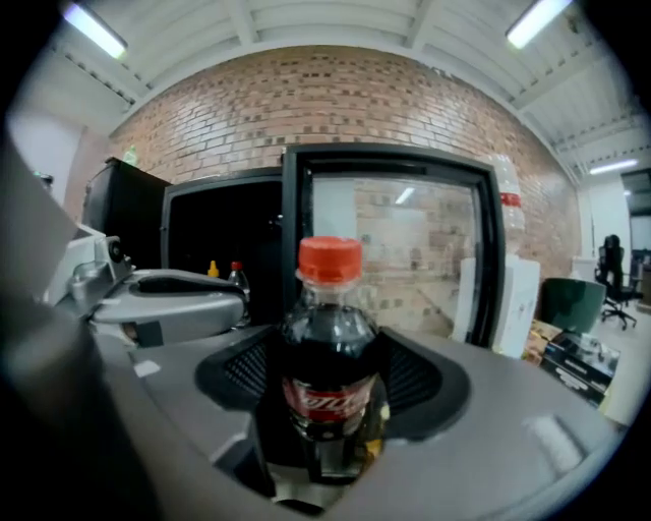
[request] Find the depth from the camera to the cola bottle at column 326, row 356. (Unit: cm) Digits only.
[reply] 5.9
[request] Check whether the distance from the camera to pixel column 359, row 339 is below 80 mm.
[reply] Yes
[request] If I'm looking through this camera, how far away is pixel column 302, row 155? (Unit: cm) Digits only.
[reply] 20.6
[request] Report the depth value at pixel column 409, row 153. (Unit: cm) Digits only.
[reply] 19.0
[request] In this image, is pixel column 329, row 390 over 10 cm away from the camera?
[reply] No
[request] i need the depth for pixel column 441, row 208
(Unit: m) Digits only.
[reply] 0.217
